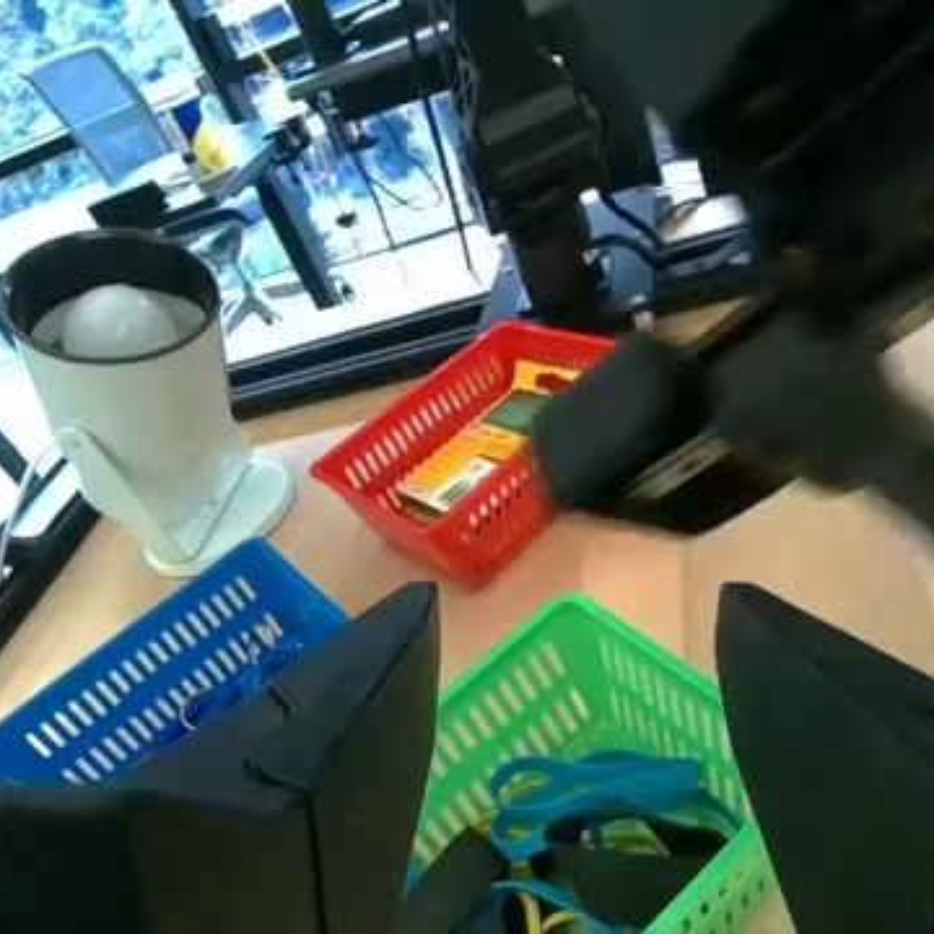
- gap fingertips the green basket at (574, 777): 21 cm
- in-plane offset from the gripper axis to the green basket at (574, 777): right 2 cm, down 15 cm
